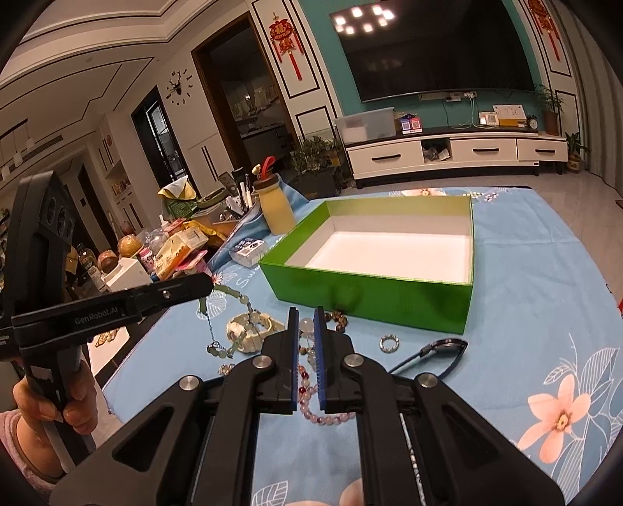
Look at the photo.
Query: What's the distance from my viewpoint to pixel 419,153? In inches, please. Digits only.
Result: 63
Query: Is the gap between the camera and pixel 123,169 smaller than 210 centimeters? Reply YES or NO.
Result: NO
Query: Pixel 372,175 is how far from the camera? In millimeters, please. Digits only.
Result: 1854
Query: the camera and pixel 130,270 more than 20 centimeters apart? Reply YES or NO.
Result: YES
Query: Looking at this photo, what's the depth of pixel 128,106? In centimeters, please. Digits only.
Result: 256
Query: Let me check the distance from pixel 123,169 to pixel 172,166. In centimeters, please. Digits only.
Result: 92
